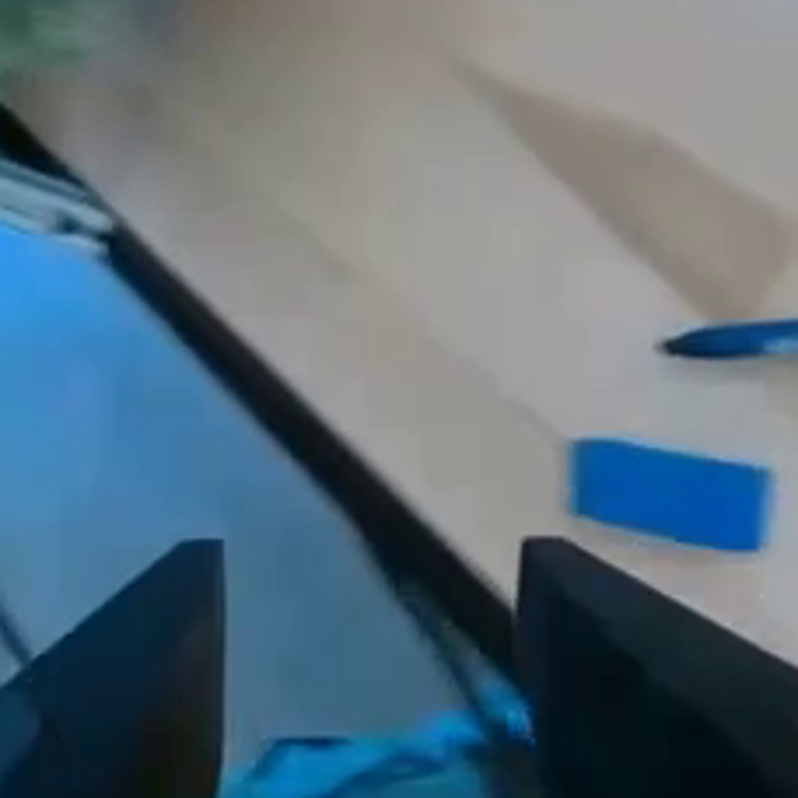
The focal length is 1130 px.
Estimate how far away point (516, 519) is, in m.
0.324
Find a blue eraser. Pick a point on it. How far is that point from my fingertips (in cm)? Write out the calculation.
Where the fingertips would meet: pixel (388, 582), depth ≈ 10.9 cm
Blue eraser: pixel (673, 491), depth ≈ 28.3 cm
Forward = object depth − fingertip depth = 28.3 − 10.9 = 17.4 cm
Right of the fingertips ≈ 8.8 cm
Down from the fingertips ≈ 0.7 cm
Distance = √(forward² + right² + down²) = √(17.4² + 8.8² + 0.7²) = 19.5 cm
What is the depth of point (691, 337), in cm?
27.7
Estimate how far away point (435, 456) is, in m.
0.345
